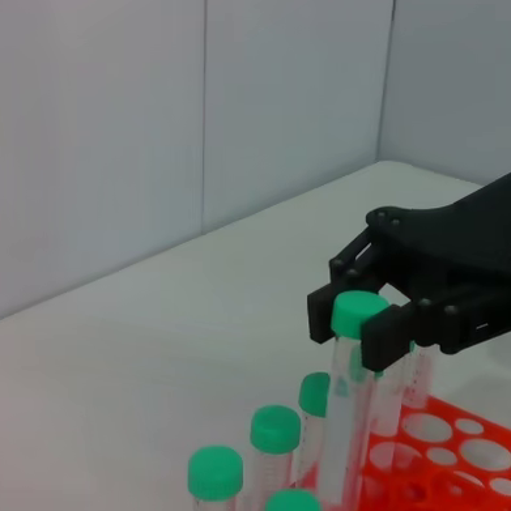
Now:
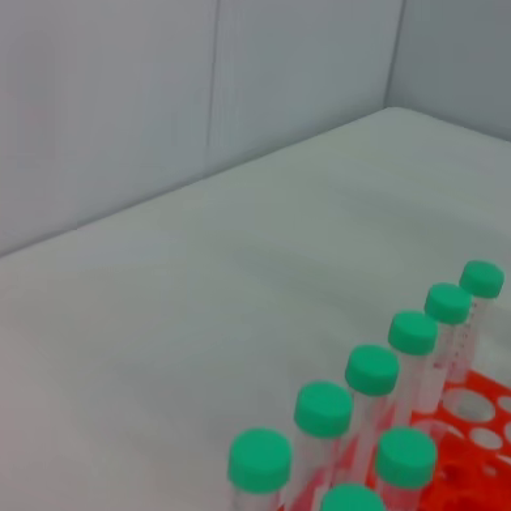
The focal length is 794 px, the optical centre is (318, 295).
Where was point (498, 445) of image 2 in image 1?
[453, 461]
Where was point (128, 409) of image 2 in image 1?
[121, 448]
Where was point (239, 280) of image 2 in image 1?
[227, 327]
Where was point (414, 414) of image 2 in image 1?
[374, 437]
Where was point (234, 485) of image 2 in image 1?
[194, 496]
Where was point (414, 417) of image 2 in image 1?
[374, 439]
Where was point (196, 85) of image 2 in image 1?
[184, 152]
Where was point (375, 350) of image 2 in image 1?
[323, 376]
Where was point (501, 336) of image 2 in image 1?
[473, 367]
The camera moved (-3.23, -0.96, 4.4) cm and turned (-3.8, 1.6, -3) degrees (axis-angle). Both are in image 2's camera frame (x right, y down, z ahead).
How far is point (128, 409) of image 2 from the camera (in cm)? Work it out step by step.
In image 1: (121, 448)
Lens distortion: small
With the camera's turn undone = (121, 448) rotated by (3.8, -1.6, 3) degrees = (93, 384)
Shift in x = 93 - 128 = -35 px
Pixels from centre = 93 - 318 = -225 px
Depth = (focal length × move right - pixels from centre × move ahead) / shift = (794 × (-3.23) - (-225) × 4.4) / (-35) = (-2564.62 - (-990)) / (-35) = -1574.62 / (-35) = 45.0 cm
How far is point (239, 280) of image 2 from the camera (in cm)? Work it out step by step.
In image 1: (227, 327)
Lens distortion: small
With the camera's turn undone = (227, 327) rotated by (3.8, -1.6, 3) degrees = (204, 269)
Shift in x = 204 - 239 = -35 px
Pixels from centre = 204 - 318 = -114 px
Depth = (focal length × move right - pixels from centre × move ahead) / shift = (794 × (-3.23) - (-114) × 4.4) / (-35) = (-2564.62 - (-501.6)) / (-35) = -2063.02 / (-35) = 58.9 cm
